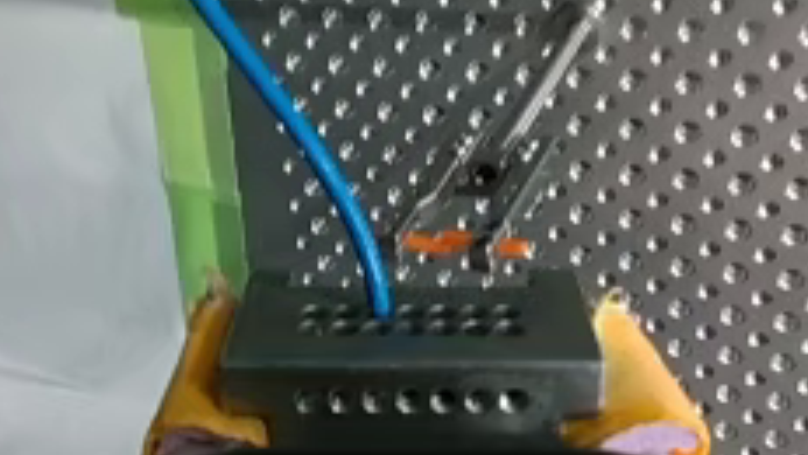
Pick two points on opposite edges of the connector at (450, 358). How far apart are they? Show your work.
Actual span ≈ 4.1 cm
Edge pixels: (222, 358), (599, 358)
Apparent span = 599 − 222 = 377 px
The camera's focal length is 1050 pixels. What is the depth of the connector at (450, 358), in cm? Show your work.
Distance = focal length × actual span ÷ apparent span = 1050 × 4.1 ÷ 377 = 11.4 cm
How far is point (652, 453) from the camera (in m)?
0.115
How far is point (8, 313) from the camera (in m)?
0.612
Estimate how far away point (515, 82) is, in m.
0.409
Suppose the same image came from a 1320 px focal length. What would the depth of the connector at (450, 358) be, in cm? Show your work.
Distance = focal length × actual span ÷ apparent span = 1320 × 4.1 ÷ 377 = 14.4 cm
